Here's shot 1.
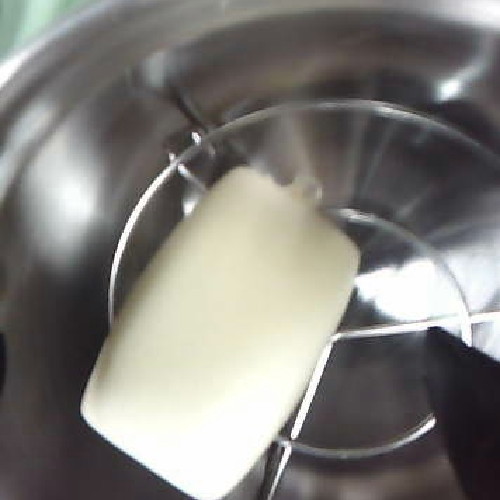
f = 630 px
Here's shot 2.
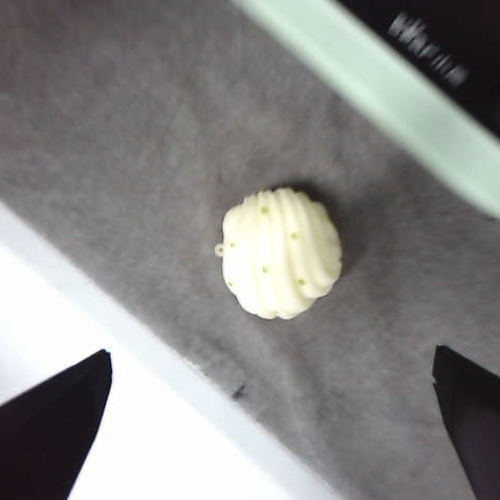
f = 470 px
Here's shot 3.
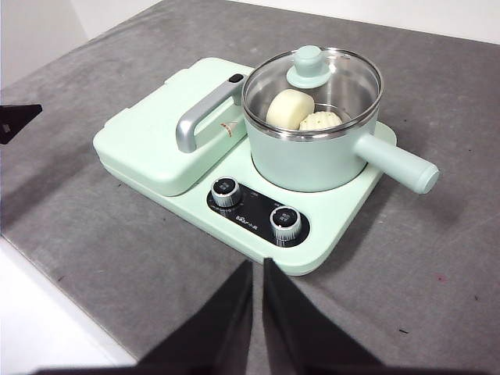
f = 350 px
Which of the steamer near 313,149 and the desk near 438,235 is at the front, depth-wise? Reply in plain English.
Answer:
Between the desk near 438,235 and the steamer near 313,149, the nearer to the camera turns out to be the steamer.
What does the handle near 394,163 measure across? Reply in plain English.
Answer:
The breadth of the handle near 394,163 is about 2.8 cm.
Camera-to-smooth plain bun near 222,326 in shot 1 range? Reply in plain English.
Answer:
The smooth plain bun near 222,326 in shot 1 sits 11.2 cm from the camera.
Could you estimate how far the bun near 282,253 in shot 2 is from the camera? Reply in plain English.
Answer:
The distance from the camera to the bun near 282,253 in shot 2 is 19.7 cm.
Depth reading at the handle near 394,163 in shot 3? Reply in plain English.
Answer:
The z-distance from the camera to the handle near 394,163 in shot 3 is 34.6 cm.
